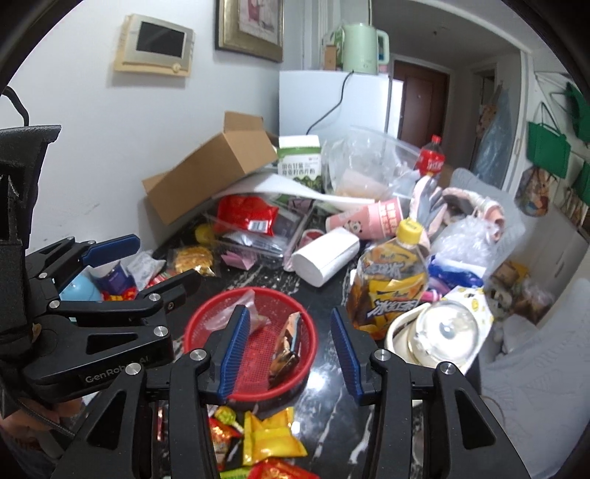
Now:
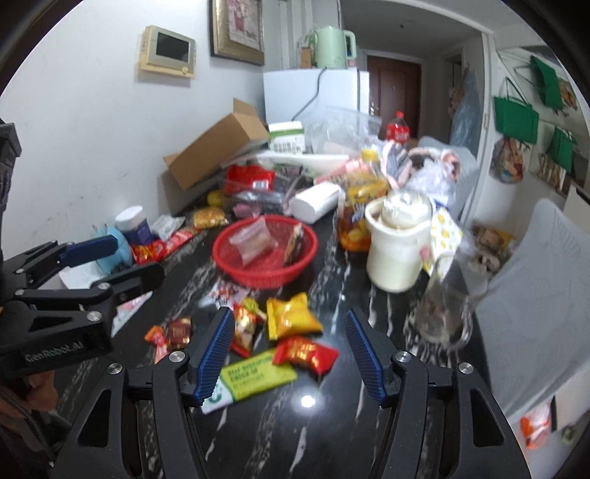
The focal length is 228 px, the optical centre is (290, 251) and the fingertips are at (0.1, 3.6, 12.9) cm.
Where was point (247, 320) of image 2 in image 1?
[219, 441]
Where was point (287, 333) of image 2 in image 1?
[264, 459]
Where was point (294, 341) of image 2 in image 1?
[271, 468]
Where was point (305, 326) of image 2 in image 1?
[285, 454]
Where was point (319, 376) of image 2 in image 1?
out of view
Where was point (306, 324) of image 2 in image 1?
[287, 451]
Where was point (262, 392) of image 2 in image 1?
out of view
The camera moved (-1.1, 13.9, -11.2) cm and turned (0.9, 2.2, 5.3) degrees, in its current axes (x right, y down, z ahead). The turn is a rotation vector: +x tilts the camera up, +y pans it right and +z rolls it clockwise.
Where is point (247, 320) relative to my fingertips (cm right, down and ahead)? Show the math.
Same point in image 1: (219, 441)
Lens distortion: too large to triangulate
Depth by eye ≈ 29.3 cm
Right of the camera ≈ -5.8 cm
Down from the camera ≈ 9.3 cm
Offset = (right, down, depth) − fingertips = (-5.8, 9.3, 29.3) − (0.1, 3.6, 12.9) = (-5.9, 5.7, 16.4) cm
Between the fingers? no
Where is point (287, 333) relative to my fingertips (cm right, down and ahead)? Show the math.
Same point in image 1: (264, 459)
Lens distortion: too large to triangulate
Depth by eye ≈ 28.7 cm
Right of the camera ≈ -0.4 cm
Down from the camera ≈ 10.8 cm
Offset = (right, down, depth) − fingertips = (-0.4, 10.8, 28.7) − (0.1, 3.6, 12.9) = (-0.5, 7.2, 15.8) cm
Between the fingers? no
